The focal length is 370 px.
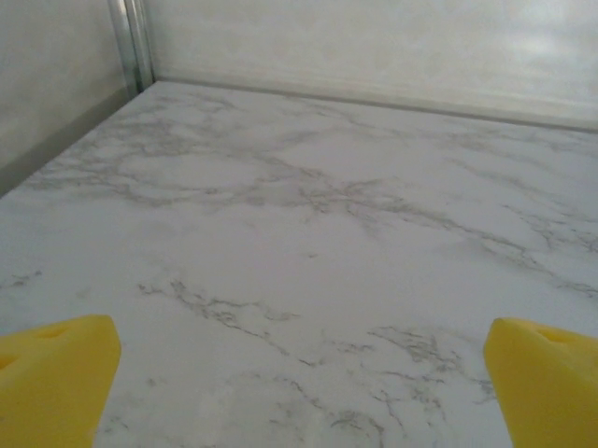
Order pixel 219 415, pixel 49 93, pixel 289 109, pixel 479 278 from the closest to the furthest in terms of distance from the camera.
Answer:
pixel 219 415, pixel 479 278, pixel 49 93, pixel 289 109

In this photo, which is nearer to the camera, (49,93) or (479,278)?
(479,278)

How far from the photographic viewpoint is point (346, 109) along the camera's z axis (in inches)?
17.50

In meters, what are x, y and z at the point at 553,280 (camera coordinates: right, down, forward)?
(0.174, 0.039, 0.246)

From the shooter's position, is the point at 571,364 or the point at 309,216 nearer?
the point at 571,364

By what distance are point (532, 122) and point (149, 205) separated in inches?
18.11

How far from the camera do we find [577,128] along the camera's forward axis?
0.448 meters

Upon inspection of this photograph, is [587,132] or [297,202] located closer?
[297,202]

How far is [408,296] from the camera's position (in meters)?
0.228

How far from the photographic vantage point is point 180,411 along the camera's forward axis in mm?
168

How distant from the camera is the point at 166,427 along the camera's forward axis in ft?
0.530

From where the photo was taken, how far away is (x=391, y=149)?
0.374 m

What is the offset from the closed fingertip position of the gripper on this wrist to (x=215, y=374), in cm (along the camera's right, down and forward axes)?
(-4.2, 4.6, 8.7)

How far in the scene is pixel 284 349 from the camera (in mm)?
195

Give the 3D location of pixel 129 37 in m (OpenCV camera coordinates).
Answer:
(-0.210, -0.230, 0.451)

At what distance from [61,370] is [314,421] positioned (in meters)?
0.125

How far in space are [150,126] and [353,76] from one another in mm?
253

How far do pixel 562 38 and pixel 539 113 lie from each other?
8.5 cm

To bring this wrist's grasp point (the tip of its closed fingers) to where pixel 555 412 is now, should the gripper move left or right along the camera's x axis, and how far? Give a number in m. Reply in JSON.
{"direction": "right", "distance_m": 0.049}

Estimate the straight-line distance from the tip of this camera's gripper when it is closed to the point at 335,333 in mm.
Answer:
116

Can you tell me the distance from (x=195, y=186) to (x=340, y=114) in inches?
8.27

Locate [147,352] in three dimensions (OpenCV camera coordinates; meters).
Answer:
(-0.078, 0.068, 0.189)

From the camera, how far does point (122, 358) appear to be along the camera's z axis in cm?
18.5

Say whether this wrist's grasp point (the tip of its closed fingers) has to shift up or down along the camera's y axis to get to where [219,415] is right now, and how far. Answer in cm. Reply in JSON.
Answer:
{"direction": "down", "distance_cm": 5.9}

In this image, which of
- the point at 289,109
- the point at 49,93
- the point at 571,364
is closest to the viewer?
the point at 571,364

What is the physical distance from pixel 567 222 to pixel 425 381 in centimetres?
20.7

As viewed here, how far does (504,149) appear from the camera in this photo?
38.9cm
